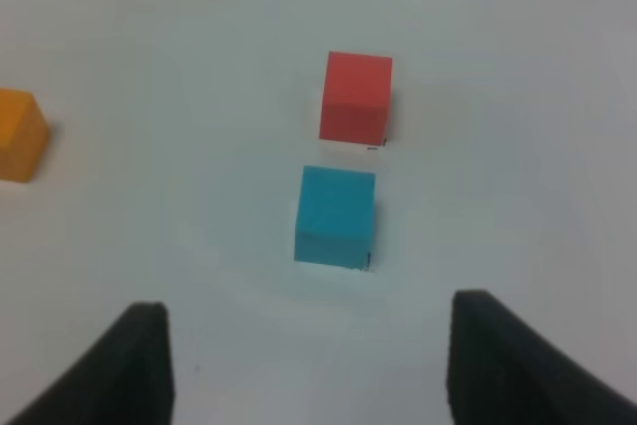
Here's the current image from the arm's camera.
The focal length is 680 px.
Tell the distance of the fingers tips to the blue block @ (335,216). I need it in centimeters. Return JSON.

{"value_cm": 25}

